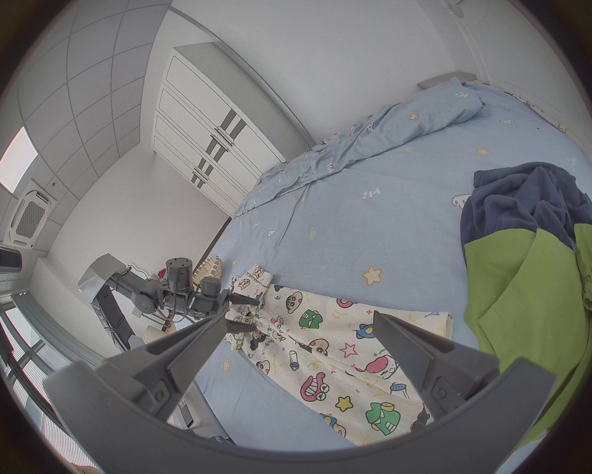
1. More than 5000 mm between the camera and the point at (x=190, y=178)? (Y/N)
N
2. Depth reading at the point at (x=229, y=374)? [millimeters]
313 mm
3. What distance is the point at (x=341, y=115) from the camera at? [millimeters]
1250 mm
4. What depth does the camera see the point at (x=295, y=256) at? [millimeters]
450 mm
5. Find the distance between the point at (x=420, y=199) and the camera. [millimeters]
284 mm
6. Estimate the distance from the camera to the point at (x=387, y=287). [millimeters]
236 mm
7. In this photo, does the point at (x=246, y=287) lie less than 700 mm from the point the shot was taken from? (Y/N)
Y
